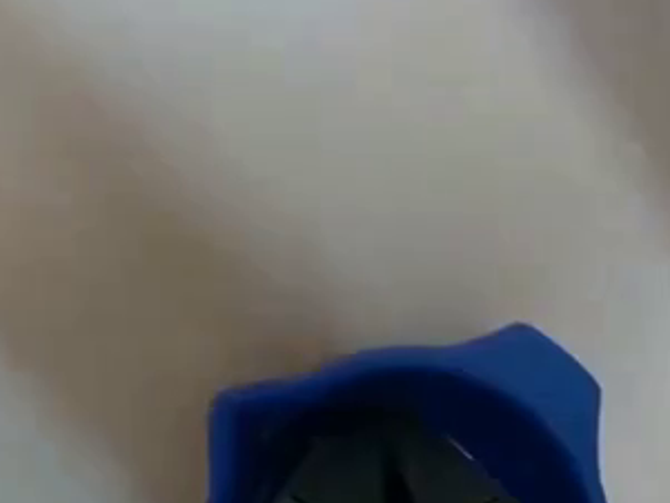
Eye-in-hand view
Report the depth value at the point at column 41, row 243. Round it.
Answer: 9cm
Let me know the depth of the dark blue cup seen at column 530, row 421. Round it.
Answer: 10cm
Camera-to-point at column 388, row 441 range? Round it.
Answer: 9cm
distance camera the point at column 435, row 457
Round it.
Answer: 8cm
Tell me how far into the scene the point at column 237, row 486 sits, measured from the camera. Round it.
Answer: 10cm
